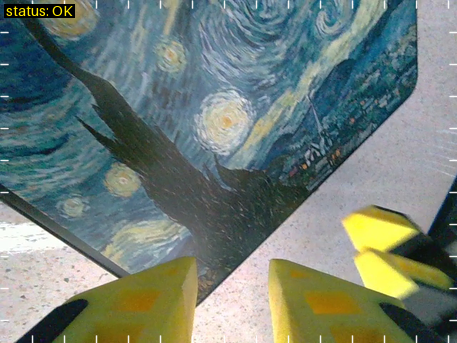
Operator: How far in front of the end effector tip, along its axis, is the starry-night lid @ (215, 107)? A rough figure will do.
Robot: 6 centimetres
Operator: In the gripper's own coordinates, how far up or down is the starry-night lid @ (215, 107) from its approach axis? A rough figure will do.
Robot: 4 centimetres up
